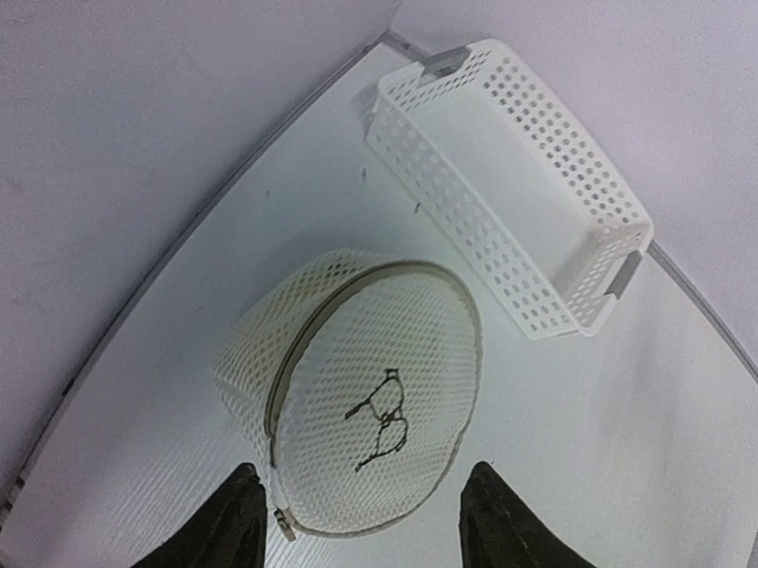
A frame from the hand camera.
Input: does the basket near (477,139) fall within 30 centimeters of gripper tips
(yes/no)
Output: No.
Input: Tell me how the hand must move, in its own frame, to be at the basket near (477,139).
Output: Right 12.9 centimeters, up 4.3 centimeters and forward 41.3 centimeters.
